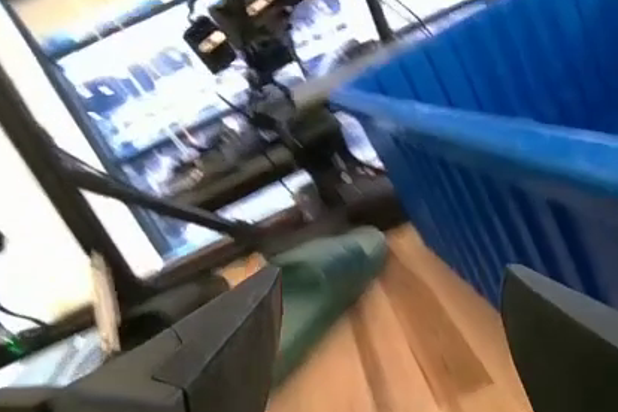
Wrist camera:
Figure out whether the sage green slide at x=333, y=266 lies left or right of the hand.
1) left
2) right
1) left
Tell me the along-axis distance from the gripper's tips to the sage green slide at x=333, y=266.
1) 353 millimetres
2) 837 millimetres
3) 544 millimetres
1) 353 millimetres
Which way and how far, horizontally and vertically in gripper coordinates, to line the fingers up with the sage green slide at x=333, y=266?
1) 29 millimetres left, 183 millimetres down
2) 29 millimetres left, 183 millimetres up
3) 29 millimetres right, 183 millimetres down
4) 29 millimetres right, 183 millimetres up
1) 29 millimetres left, 183 millimetres down
